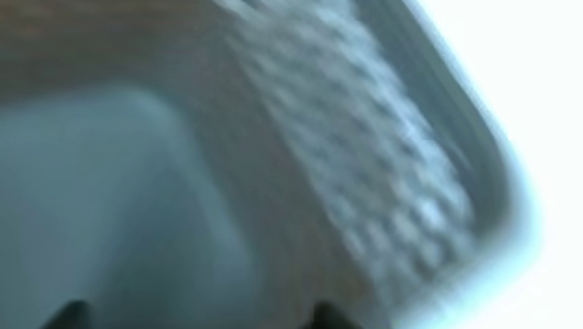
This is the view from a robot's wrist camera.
- In this photo, does the spot at [563, 66] lie less than 300 mm from the point the shot was taken from? Write 1 for yes and 0 for no.
- 0
- i need the depth for the spot at [43, 258]
(in mm) No need to be exact.
- 413 mm
- Which is nearer in depth, the spot at [509, 111] or the spot at [32, 193]?
- The spot at [32, 193]
